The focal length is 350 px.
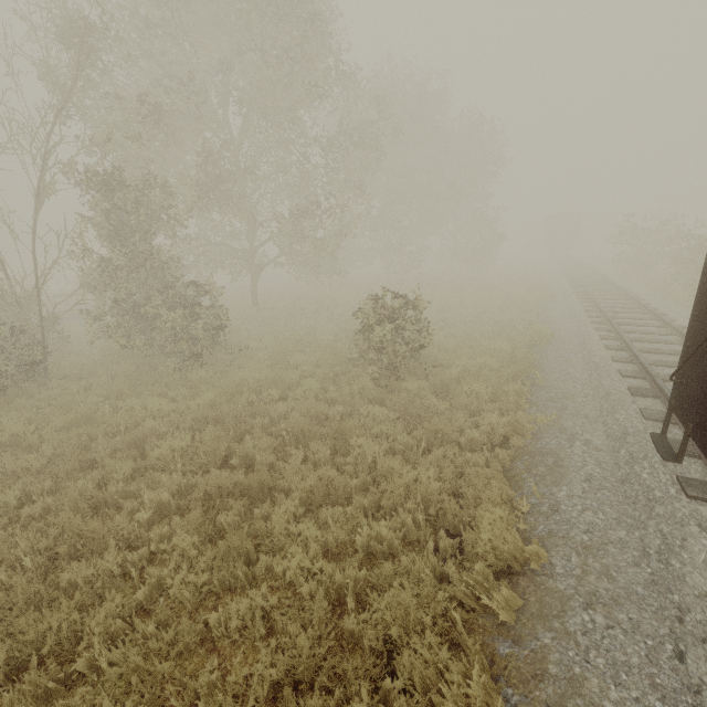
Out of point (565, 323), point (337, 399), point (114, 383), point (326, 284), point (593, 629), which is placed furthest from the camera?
point (326, 284)

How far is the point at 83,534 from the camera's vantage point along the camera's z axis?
4570 millimetres

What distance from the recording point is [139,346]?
35.4ft

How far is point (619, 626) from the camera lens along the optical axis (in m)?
3.05

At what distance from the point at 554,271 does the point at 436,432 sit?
27712 millimetres

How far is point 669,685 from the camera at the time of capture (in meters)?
2.65

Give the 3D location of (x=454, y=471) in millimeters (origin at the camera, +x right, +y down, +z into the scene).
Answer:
(1584, 1843, 5539)

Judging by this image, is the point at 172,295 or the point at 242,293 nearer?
the point at 172,295

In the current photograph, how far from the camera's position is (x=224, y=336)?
12031 mm

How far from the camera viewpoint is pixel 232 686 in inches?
119

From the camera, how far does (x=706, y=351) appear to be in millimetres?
3381

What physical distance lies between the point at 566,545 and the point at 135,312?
11.8 m

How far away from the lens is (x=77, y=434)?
6895 mm

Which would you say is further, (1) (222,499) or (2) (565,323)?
(2) (565,323)

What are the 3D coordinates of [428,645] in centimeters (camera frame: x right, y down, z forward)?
(64, 252, 304)

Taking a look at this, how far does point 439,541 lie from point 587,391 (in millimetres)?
5068

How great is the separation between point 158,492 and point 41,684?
7.87 ft

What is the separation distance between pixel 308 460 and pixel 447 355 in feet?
17.7

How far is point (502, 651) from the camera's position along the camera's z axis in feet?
10.3

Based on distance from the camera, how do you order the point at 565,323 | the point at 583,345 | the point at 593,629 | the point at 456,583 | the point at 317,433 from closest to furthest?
1. the point at 593,629
2. the point at 456,583
3. the point at 317,433
4. the point at 583,345
5. the point at 565,323

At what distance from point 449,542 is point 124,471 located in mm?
5204

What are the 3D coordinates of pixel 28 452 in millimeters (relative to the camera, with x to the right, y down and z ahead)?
(-6219, 1890, 6758)

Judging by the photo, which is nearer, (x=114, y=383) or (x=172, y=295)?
(x=114, y=383)
